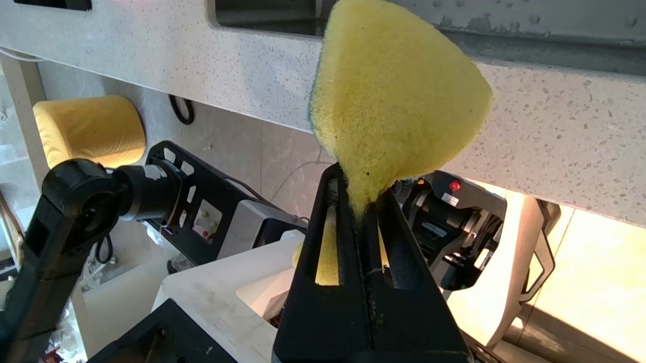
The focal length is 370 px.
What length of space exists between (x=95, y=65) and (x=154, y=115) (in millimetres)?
1546

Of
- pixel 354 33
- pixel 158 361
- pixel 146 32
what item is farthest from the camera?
pixel 146 32

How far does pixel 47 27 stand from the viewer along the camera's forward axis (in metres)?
0.712

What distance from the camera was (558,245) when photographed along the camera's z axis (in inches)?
43.23

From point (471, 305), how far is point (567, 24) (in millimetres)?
819

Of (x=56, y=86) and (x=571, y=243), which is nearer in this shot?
(x=571, y=243)

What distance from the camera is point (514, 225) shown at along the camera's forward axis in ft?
2.966

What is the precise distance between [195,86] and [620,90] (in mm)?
457

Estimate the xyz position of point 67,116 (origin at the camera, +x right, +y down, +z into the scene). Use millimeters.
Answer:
(-1286, -324, 1812)

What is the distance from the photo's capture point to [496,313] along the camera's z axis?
991 mm

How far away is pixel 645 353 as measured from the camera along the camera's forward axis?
1.031 metres

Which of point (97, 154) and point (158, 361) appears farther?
point (97, 154)

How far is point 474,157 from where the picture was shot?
0.318 m

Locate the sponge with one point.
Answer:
(396, 94)

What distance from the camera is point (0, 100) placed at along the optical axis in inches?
39.05

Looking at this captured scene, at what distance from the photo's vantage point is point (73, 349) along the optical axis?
4.397 feet

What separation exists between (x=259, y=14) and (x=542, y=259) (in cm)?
86.8

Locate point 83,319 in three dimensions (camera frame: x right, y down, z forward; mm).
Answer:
(-851, 490, 1258)
